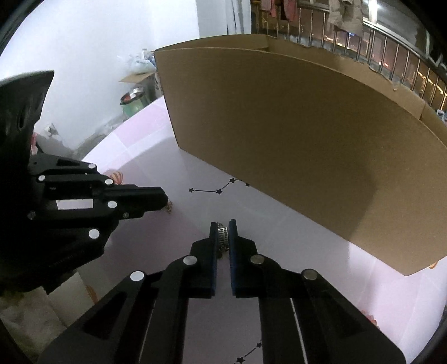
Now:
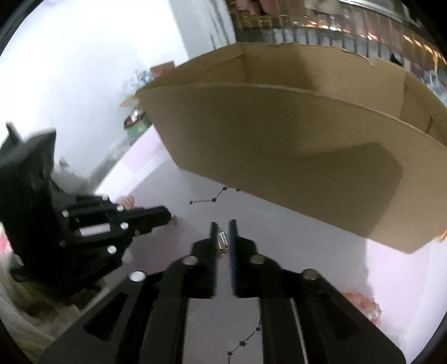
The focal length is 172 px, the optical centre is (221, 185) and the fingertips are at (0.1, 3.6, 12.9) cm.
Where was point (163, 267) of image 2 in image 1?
[160, 265]
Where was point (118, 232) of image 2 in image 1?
[103, 211]
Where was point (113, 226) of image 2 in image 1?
[98, 203]
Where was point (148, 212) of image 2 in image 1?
[142, 192]
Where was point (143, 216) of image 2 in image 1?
[135, 195]
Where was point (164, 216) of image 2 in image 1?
[160, 200]
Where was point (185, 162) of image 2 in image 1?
[189, 144]
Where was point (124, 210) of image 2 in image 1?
[113, 184]
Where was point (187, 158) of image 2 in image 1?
[193, 139]
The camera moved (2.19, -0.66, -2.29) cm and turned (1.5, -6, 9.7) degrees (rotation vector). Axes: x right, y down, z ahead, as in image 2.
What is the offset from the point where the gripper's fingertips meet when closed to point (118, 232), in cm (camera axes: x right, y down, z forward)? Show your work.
Same point in image 1: (103, 211)
Lens distortion: significant, but it mostly cancels in the depth
With the camera's turn undone = (103, 211) rotated by (-1.5, 6, -9.7) degrees = (133, 231)
Parallax in x = 133 - 118 = 15 px
Pixels from centre = 133 - 221 = -88 px
Depth = (focal length * move right - pixels from centre * move ahead) / parallax = (172 * 2.19 - (-88) * (-2.29)) / 15 = (376.68 - 201.52) / 15 = 175.16 / 15 = 11.7 cm
Right of the camera: about -8.3 cm
Down from the camera: about 3.8 cm
Offset = (right, down, depth) - fingertips = (-8.3, 3.8, 11.7) - (0.1, 3.6, 12.9) = (-8.4, 0.2, -1.2) cm
Would closing now pinch that exact spot? no
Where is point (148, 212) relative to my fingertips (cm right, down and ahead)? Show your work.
Same point in image 1: (142, 192)
Lens distortion: small
With the camera's turn undone = (142, 192) rotated by (-1.5, 6, -9.7) degrees = (165, 207)
Parallax in x = 165 - 148 = 17 px
Pixels from centre = 165 - 221 = -56 px
Depth = (focal length * move right - pixels from centre * move ahead) / parallax = (172 * 2.19 - (-56) * (-2.29)) / 17 = (376.68 - 128.24) / 17 = 248.44 / 17 = 14.6 cm
Right of the camera: about -6.7 cm
Down from the camera: about 2.5 cm
Offset = (right, down, depth) - fingertips = (-6.7, 2.5, 14.6) - (0.1, 3.6, 12.9) = (-6.8, -1.1, 1.7) cm
Would closing now pinch that exact spot? no
